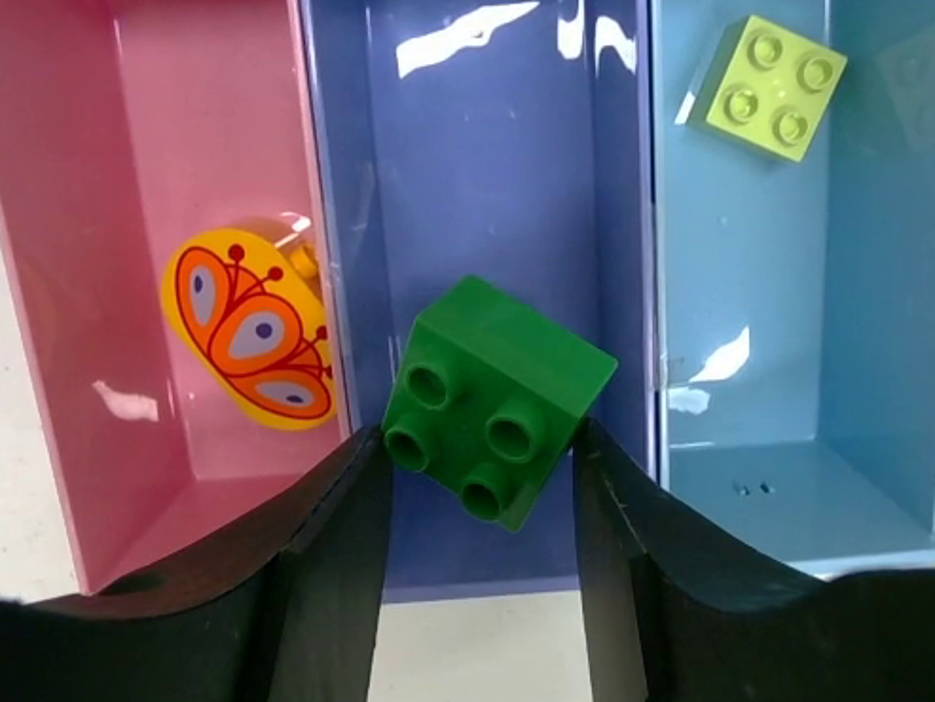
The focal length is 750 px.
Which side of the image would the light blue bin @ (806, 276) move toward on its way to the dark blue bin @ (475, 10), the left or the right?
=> Left
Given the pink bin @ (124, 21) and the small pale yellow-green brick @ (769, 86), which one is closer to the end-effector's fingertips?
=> The small pale yellow-green brick
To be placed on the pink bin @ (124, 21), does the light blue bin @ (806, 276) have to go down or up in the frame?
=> Up
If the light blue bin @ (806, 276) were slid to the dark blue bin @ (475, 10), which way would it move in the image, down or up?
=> Up
